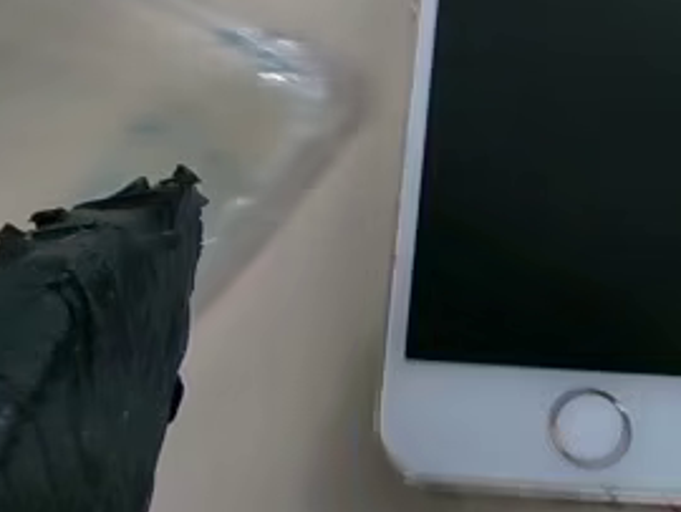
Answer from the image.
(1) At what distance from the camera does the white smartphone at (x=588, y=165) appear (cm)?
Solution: 14.3 centimetres
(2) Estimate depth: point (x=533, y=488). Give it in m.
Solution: 0.126 metres
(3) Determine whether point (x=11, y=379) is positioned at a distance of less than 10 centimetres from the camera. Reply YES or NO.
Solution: YES
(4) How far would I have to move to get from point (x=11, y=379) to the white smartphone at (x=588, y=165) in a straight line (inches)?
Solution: 3.9 inches
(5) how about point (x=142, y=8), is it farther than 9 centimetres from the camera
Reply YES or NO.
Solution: YES
